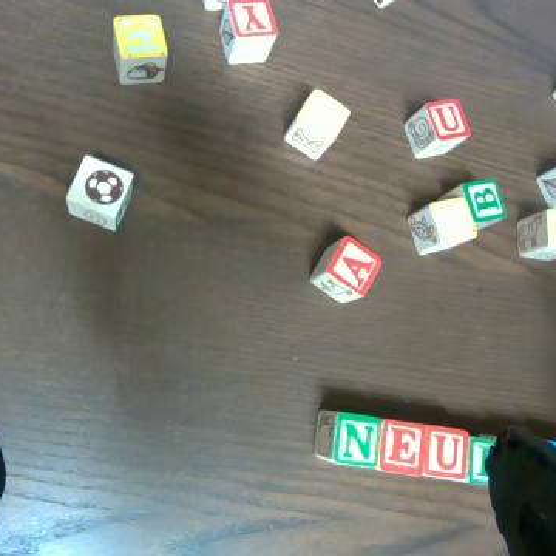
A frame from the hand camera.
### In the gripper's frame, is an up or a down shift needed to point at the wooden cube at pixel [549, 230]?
down

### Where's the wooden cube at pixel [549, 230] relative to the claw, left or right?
right

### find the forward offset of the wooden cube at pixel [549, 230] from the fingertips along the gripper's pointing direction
around 26.9cm

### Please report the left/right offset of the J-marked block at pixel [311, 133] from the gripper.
4.7cm right

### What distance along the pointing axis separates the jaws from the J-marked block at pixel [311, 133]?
around 27.7cm

